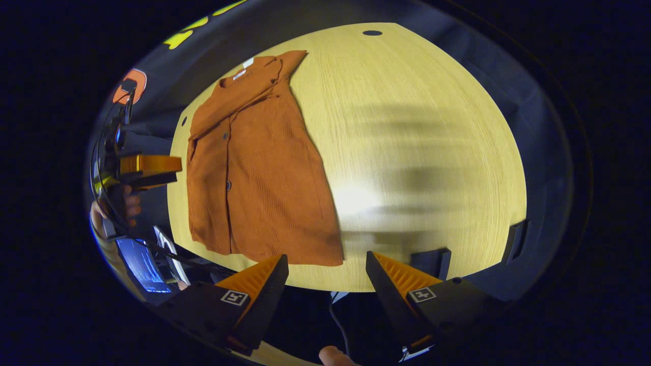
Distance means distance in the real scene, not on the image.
Length of the straight line joining point <424, 277> and point <433, 240>?
Answer:
11.5 centimeters
Tell me how far into the scene point <433, 240> sits, measured from the camera.
Answer:
17.1 centimeters
depth check: point <370, 114> vs point <424, 277>, which is farther
Answer:
Point <370, 114>
How far away does point <403, 159> sit from the point where this was shot?
Answer:
19.8 centimeters
Range to point <358, 170>?
Answer:
21.8 centimeters
How far into the scene is point <193, 135>, counting from the camera?
Answer:
35.3 centimeters
I want to know how far point <225, 104> is from the camera.
Answer:
32.5 centimeters
